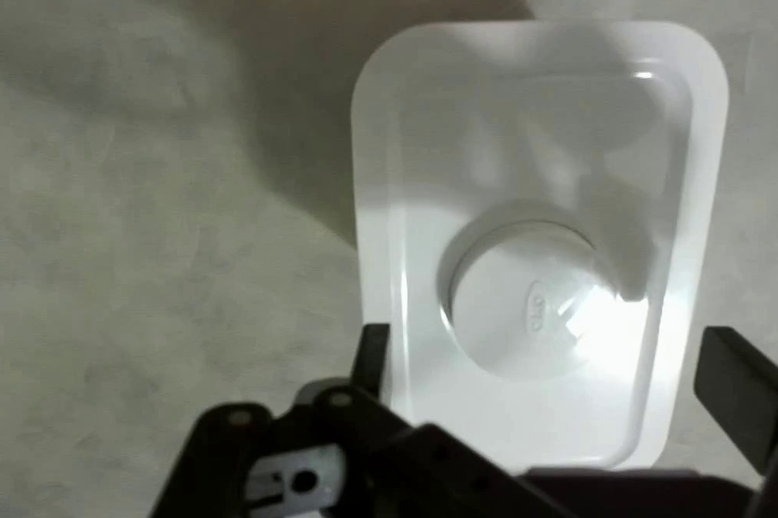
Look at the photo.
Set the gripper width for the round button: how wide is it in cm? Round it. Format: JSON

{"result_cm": 4}

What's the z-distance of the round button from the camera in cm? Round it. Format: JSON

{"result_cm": 17}

